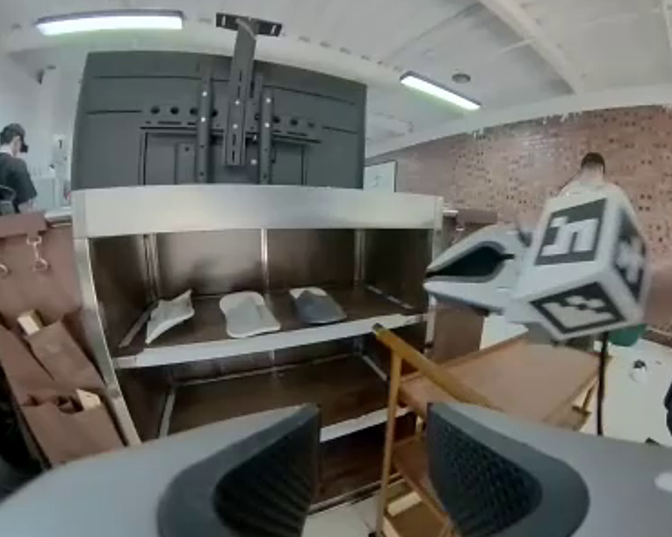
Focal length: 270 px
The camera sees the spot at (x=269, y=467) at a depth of 82 millimeters.
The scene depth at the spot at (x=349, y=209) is 553 millimeters.
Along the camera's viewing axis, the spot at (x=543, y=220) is 181 millimeters out.
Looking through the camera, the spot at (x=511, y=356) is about 699 millimeters away.
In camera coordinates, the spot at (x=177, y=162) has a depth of 950 millimeters.
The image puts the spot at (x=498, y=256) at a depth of 246 millimeters.
